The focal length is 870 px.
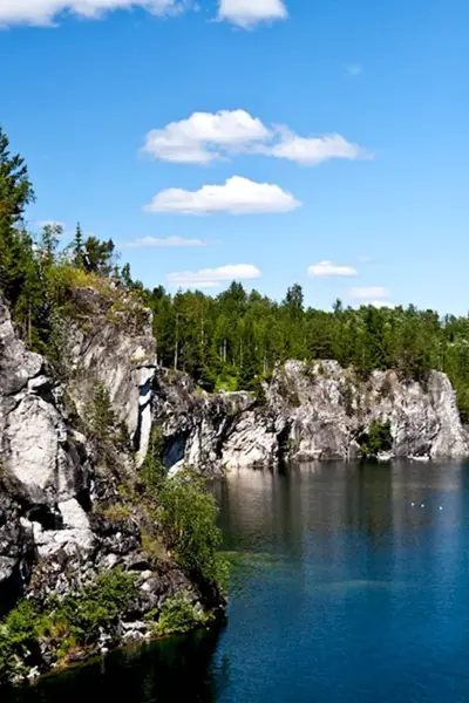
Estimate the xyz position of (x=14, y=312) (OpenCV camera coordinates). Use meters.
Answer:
(-14.96, -2.67, 59.44)

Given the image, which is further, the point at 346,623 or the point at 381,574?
the point at 381,574

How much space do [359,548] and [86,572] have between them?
28.0 m

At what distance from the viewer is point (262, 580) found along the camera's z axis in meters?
57.2

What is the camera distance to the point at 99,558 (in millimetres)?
46812

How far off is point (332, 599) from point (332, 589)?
1.98m

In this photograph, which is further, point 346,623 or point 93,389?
point 93,389

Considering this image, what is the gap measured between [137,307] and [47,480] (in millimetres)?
31161

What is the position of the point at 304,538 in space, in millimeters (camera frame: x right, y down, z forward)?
(5661, 15175, 70875)

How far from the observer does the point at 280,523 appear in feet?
253

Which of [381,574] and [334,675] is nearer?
[334,675]

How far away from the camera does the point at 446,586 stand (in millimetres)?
56844

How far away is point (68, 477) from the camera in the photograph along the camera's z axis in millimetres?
47094

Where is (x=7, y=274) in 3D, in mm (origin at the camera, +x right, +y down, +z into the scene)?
(-15569, -5270, 59938)

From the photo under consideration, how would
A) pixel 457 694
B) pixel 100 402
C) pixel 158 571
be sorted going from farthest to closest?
pixel 100 402
pixel 158 571
pixel 457 694

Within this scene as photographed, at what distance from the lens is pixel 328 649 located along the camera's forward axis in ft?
148

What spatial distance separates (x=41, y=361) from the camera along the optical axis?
157ft

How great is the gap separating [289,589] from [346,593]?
3.62m

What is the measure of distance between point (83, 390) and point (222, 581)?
1869cm

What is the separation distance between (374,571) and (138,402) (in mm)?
25677

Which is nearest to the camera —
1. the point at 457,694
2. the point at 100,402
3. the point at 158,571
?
the point at 457,694

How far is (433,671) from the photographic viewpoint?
42688mm

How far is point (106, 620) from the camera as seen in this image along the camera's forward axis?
146 feet
